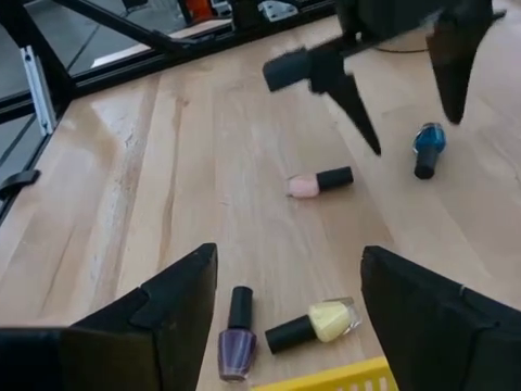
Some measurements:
To wedge a folded napkin into the gap between the purple bottle at <237, 341> and the pink bottle at <317, 181>, which side of the purple bottle at <237, 341> should it go against, from the camera's view: right or left?
A: left B: right
-> B
When swapping the pink bottle at <317, 181> and the purple bottle at <237, 341>, which object travels toward the left of the frame: the pink bottle at <317, 181> or the purple bottle at <237, 341>?
A: the pink bottle B: the purple bottle
-> A
